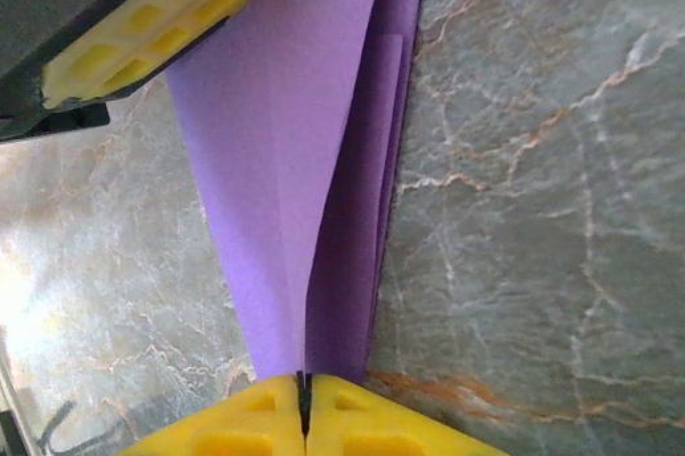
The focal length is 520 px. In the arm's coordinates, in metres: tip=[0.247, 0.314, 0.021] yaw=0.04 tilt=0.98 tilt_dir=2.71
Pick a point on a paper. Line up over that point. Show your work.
Paper: pixel (262, 93)
Spot straight below the gripper: (341, 394)
Gap right in the image ~ -0.023 m
Gap up in the image ~ 0.059 m
Image right, in the arm's axes = (cos(yaw), sin(yaw)) = (cos(0.04), sin(0.04)) = (0.999, 0.040)
Image up, in the arm's axes = (-sin(yaw), cos(yaw)) = (-0.040, 0.999)
Move = gap right * image right + gap up * image up = -0.023 * (0.999, 0.040) + 0.059 * (-0.040, 0.999) = (-0.025, 0.058) m
New position = tip + move = (0.247, 0.314) + (-0.025, 0.058) = (0.222, 0.372) m
Length of the move = sqrt((-0.025)**2 + 0.058**2) = 0.063 m
Lined up before the move (within 0.02 m)? 0.063 >= 0.02, so no
